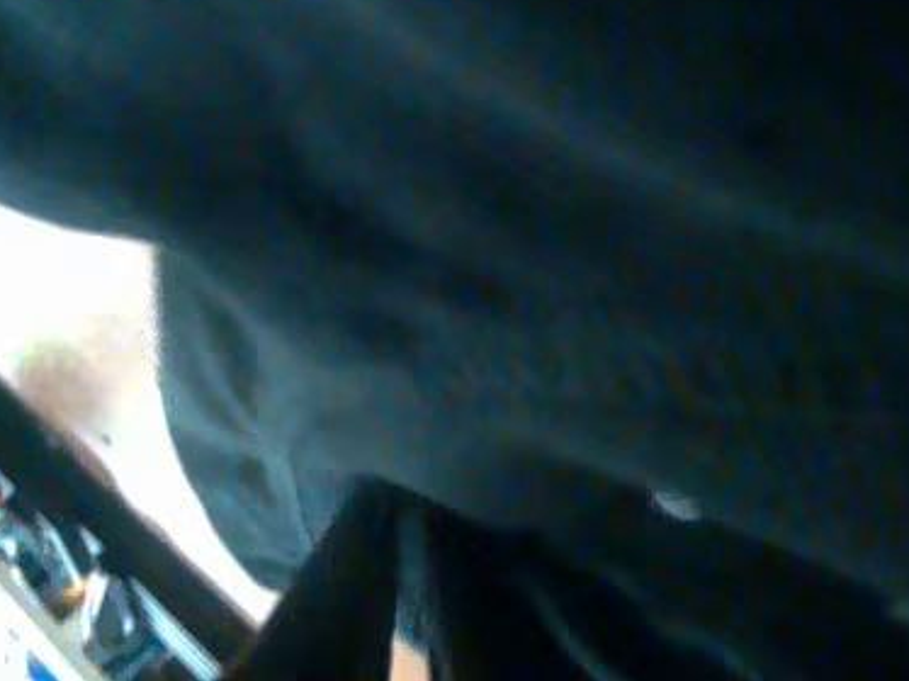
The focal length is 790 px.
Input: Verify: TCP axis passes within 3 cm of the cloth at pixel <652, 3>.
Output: No
